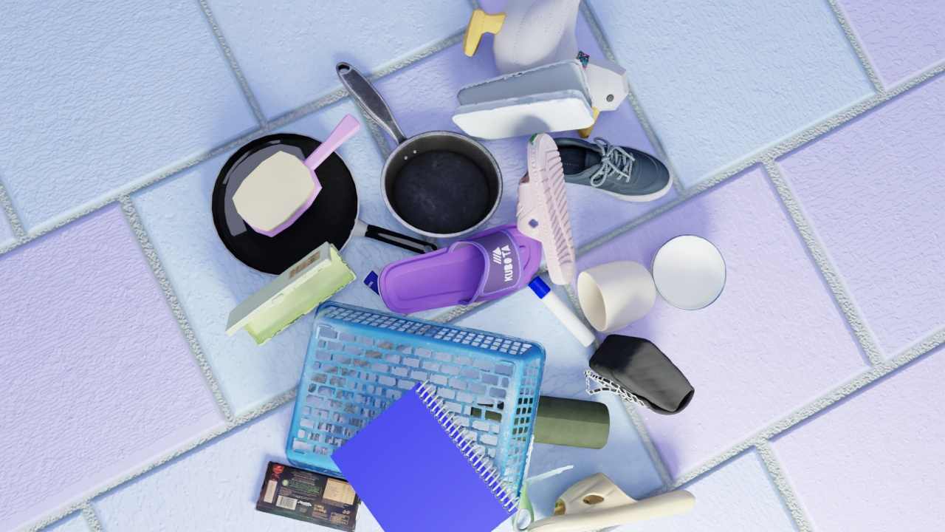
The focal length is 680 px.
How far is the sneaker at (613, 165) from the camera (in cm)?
106.7
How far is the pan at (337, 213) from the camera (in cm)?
105.5
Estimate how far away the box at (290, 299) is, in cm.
100.6
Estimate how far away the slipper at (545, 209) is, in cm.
102.7
